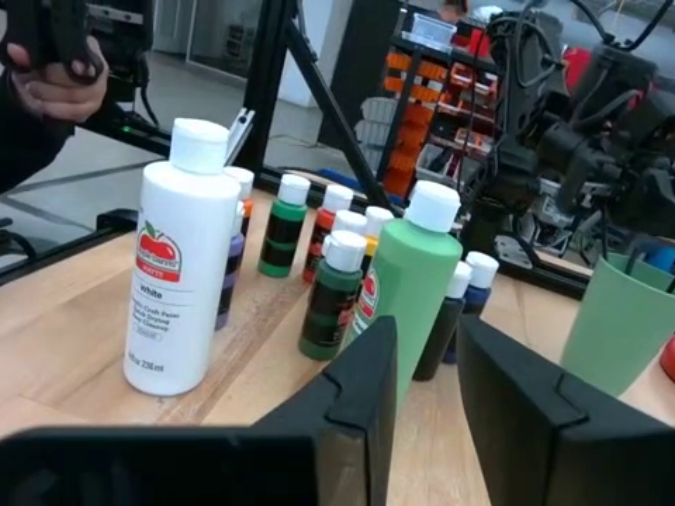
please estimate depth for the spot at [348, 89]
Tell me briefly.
Maybe 161.4 inches.

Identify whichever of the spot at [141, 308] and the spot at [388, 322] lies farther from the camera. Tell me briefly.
the spot at [141, 308]

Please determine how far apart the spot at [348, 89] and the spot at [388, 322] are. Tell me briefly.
approx 168.0 inches

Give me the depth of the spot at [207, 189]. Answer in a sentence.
It's about 9.3 inches away.

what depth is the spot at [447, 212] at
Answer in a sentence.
That's 9.8 inches.

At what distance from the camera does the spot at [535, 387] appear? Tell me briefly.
Roughly 2.6 inches.

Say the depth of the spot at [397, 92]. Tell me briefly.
Looks like 101.0 inches.

